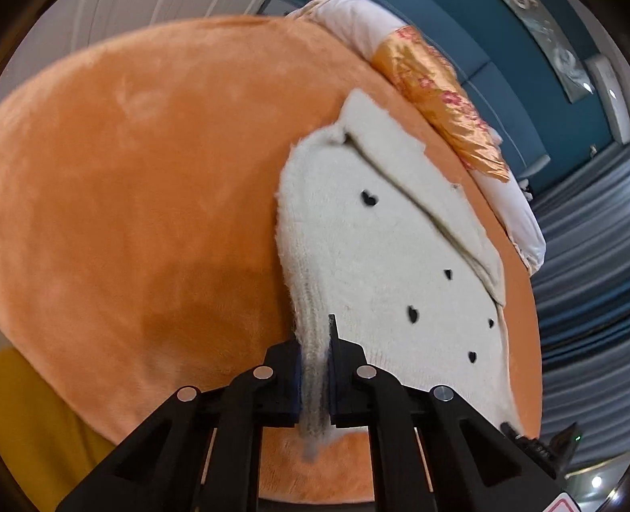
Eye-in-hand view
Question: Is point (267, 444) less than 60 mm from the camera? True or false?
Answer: false

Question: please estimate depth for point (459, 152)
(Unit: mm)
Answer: approx. 804 mm

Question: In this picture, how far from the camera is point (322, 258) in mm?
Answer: approx. 193 mm

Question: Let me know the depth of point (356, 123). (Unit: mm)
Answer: approx. 307 mm

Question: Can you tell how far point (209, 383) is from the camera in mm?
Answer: approx. 118 mm

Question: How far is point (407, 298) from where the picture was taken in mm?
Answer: approx. 236 mm

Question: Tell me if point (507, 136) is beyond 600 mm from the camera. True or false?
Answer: true

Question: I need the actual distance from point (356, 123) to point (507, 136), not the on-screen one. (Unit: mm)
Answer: approx. 1844 mm

